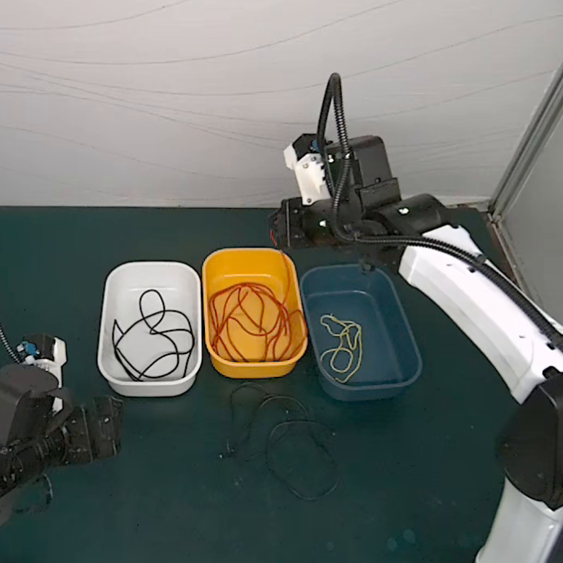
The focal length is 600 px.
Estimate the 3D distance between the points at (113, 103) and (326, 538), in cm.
78.6
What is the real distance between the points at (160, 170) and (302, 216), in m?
0.460
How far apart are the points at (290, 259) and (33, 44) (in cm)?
56.9
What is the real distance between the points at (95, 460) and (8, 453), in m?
0.145
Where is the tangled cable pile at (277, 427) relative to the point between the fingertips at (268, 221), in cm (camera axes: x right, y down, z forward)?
2.2, 31.3, 5.3
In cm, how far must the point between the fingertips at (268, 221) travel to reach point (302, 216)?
11.2
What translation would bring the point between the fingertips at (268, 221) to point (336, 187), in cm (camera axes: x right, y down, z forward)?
5.5, -2.6, -18.6
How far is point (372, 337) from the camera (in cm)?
103.5
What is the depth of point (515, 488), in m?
0.536
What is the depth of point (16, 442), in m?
0.548
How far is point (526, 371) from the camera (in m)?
0.500
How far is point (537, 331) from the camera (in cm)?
51.5
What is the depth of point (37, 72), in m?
1.026
